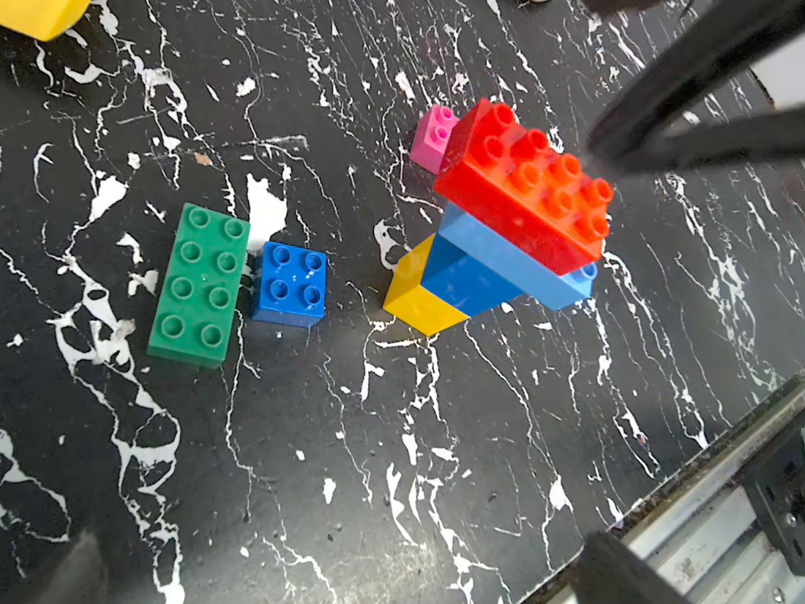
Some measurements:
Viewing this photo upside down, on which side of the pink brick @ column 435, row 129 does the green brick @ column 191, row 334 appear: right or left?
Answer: Right.
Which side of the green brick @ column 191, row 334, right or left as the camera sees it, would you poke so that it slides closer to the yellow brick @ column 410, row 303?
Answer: Left.
